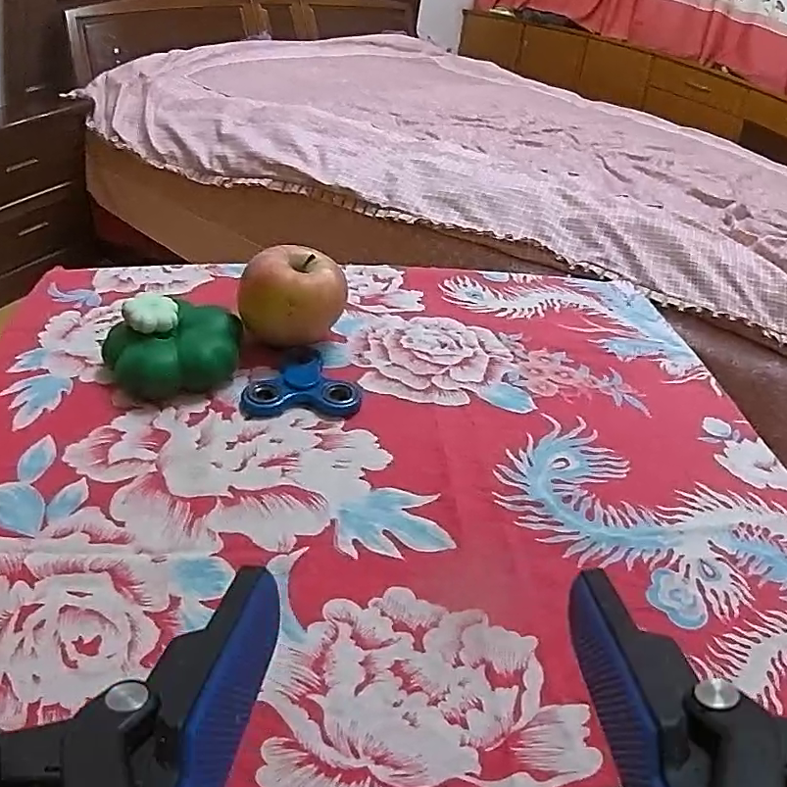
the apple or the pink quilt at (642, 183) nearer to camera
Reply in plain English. the apple
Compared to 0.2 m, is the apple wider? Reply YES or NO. NO
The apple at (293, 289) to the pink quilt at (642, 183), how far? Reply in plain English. About 1.006 m apart.
